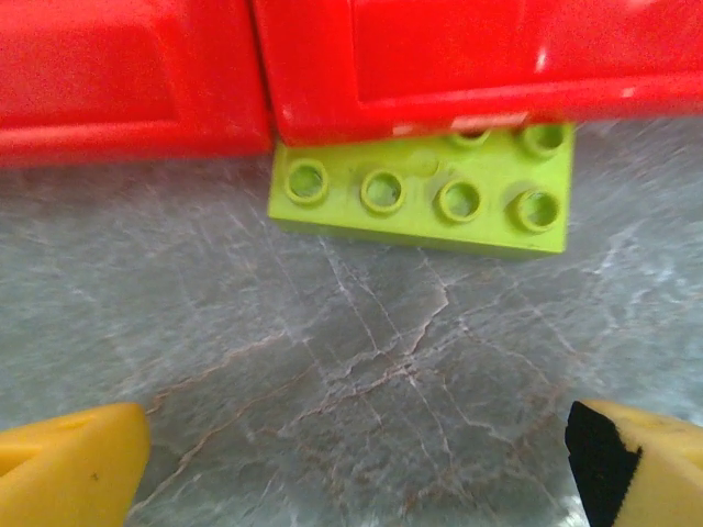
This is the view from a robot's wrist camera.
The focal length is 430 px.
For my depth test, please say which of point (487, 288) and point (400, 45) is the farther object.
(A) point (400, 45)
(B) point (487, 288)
B
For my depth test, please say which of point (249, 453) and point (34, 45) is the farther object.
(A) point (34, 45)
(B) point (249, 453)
B
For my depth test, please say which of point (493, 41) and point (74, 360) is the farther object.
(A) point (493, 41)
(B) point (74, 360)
B
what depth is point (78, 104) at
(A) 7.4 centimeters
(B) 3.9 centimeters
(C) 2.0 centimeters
A
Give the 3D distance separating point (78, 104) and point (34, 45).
1.0 centimeters
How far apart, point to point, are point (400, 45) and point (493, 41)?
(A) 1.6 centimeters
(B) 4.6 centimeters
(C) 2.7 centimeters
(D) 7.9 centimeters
A
